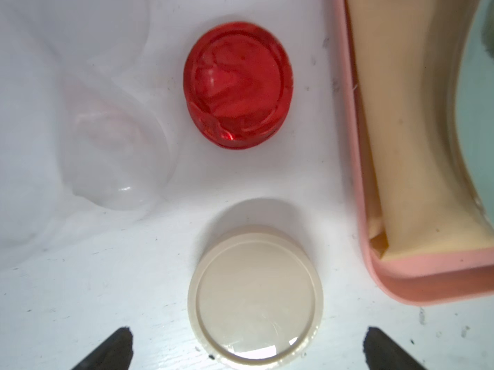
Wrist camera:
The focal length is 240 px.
Quick one: depth of the pink plastic tray seen at x=446, y=277? Measure in centimetres.
=> 15.1 cm
How far must the arm move sideways so the gripper is aligned with the red lid seen at x=237, y=66? Measure in centimetres.
=> Left by 0.7 cm
Distance the end effector must still advance to draw level with the beige round lid seen at x=255, y=287? Measure in centimetres.
=> 4.5 cm
How far left or right should I steer the arm to line up with the pink plastic tray seen at x=446, y=277? Measure in centimetres.
=> Right by 12.8 cm
Are the gripper and the beige round lid seen at x=255, y=287 aligned to within 0.8 cm? Yes or no?
=> No
How far ahead of the fingertips, in the direction they point, is the red lid seen at x=237, y=66? Measure in centimetres.
=> 8.7 cm
